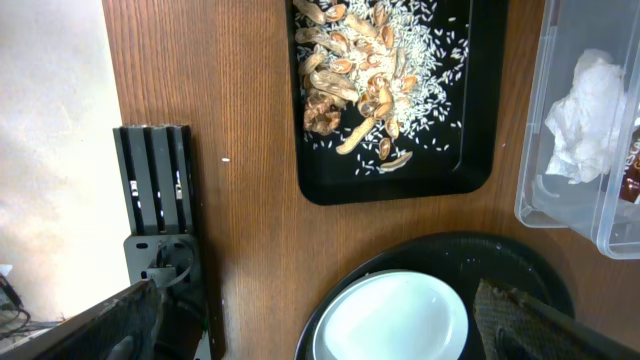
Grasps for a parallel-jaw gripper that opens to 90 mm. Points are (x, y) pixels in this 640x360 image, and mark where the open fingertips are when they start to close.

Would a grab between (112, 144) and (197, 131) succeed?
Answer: Yes

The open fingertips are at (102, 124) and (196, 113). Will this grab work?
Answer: No

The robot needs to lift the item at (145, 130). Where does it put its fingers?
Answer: [[117, 180], [205, 177]]

